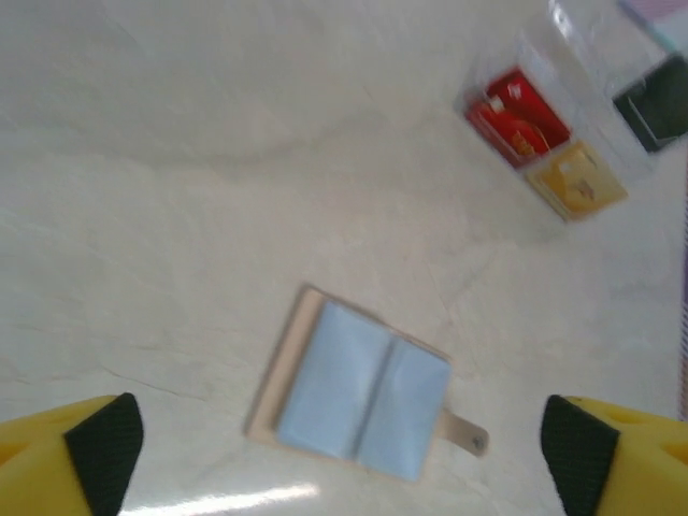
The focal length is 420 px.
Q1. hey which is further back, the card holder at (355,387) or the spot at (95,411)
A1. The card holder at (355,387), I'd say.

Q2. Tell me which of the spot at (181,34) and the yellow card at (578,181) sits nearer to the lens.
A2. Should be the spot at (181,34).

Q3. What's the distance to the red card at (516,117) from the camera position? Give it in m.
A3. Estimated at 0.367 m.

